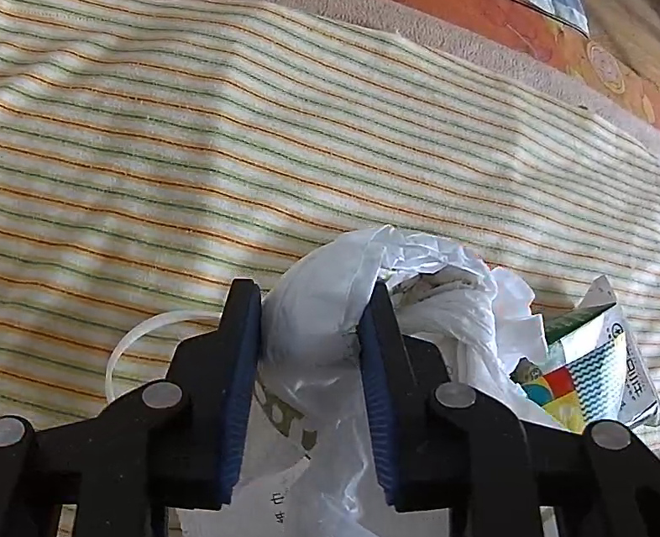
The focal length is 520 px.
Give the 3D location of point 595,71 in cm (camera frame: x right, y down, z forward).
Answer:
(25.8, -17.5, 42.3)

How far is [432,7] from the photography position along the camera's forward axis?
337 mm

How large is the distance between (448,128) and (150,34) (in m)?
0.166

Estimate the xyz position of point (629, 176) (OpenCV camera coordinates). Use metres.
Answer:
(0.231, -0.060, 0.346)

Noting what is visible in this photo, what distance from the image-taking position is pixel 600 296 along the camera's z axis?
0.881 feet

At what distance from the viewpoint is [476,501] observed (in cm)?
6.1

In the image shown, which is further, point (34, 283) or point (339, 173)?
point (339, 173)

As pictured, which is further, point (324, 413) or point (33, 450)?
point (324, 413)

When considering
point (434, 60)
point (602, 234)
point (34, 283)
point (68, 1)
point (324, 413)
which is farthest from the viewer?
point (602, 234)

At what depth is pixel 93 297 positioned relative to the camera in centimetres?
18.1

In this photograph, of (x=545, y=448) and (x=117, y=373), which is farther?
(x=117, y=373)

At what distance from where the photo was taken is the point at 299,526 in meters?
0.103

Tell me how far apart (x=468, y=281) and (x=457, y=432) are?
0.220ft

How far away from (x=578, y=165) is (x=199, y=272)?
0.262 m

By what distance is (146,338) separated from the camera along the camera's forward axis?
0.604ft

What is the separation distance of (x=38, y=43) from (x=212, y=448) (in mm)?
211

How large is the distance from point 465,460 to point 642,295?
31.6 cm

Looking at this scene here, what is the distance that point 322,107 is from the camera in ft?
0.793

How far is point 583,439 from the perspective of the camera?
0.243 ft

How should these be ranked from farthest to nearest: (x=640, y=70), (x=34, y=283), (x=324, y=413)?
(x=640, y=70) > (x=34, y=283) > (x=324, y=413)

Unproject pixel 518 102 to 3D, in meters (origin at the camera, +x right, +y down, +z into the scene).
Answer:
(0.121, -0.101, 0.301)

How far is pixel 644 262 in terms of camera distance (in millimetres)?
324

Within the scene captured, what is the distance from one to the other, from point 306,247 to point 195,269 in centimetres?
5.0
